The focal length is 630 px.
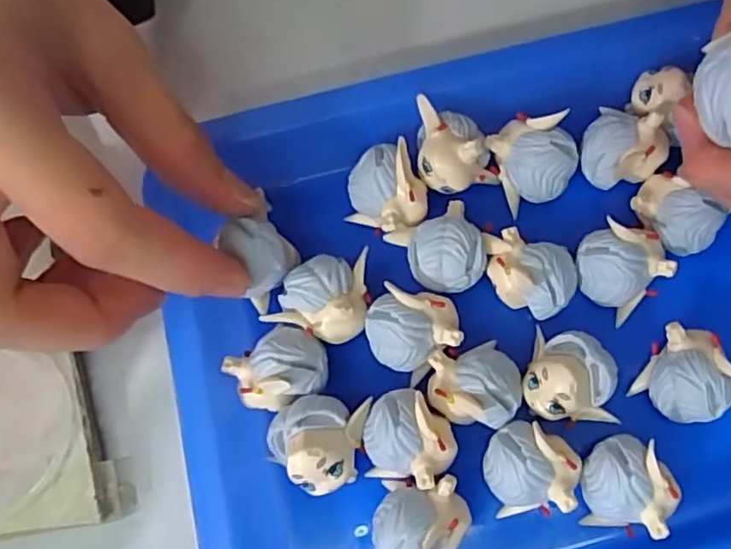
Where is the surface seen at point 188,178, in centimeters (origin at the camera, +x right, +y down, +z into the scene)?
(-4.6, -2.5, 18.9)

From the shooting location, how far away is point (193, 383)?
0.640 feet

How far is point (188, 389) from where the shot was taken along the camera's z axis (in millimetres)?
194

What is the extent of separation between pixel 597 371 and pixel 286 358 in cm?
9.2

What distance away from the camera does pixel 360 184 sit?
0.209 meters

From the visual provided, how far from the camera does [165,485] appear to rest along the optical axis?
21.3 cm

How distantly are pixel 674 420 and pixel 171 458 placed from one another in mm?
160

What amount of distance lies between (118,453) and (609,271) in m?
0.168

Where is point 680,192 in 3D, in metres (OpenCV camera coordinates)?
(0.099, -0.026, 0.184)

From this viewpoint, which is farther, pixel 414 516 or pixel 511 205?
pixel 511 205

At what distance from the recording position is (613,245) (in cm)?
18.2

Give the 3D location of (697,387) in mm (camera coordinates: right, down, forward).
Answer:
(96, 32, 165)

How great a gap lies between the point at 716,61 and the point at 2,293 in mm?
166

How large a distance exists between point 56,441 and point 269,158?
112 mm

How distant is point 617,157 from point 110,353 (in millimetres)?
179

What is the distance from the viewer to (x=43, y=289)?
0.167 m

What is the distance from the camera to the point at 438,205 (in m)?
0.208

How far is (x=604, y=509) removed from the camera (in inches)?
6.57

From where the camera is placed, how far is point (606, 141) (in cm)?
19.2
